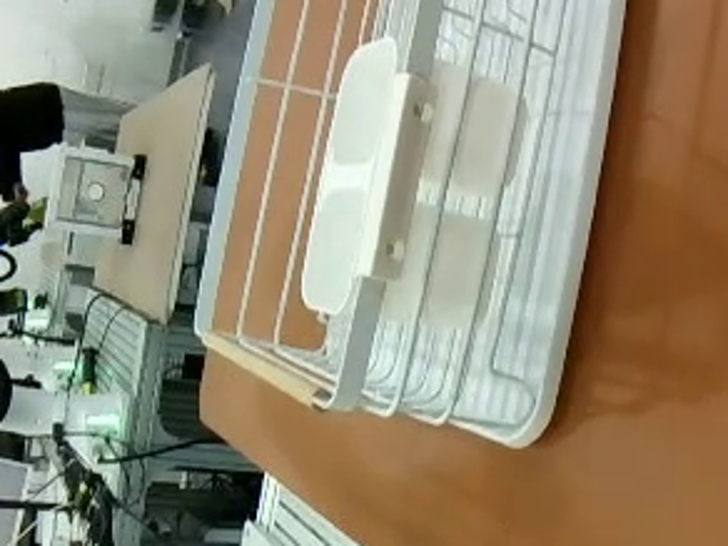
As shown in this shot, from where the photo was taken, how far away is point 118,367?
87.48 inches

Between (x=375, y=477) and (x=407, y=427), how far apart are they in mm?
61

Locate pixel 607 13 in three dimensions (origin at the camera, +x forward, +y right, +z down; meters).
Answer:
(0.546, 0.152, -0.167)

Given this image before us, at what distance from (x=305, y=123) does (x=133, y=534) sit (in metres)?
1.34

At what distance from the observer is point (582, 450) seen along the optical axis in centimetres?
51.2

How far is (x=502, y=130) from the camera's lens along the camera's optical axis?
51.3 centimetres

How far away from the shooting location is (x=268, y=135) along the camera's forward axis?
1146mm

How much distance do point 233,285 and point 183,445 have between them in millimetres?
1049

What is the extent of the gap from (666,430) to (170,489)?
224.4cm

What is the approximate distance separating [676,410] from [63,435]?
1803 millimetres

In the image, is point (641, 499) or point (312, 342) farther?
point (312, 342)

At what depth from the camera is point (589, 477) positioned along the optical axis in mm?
501

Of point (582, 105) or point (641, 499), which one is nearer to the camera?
point (641, 499)

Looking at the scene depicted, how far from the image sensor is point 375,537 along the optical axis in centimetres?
71.0

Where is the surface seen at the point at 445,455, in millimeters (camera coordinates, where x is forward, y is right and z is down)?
(645, 59, 131)

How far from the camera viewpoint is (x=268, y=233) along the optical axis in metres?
1.07

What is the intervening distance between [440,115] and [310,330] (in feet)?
1.46

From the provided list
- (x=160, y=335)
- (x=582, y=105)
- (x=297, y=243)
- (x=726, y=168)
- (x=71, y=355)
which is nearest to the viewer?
(x=726, y=168)

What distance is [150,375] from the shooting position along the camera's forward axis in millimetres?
2039

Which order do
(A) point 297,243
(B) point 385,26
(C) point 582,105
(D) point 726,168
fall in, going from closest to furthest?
(D) point 726,168
(C) point 582,105
(B) point 385,26
(A) point 297,243

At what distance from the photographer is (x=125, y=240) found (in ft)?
8.29

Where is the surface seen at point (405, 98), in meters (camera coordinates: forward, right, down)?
(0.469, 0.021, -0.092)
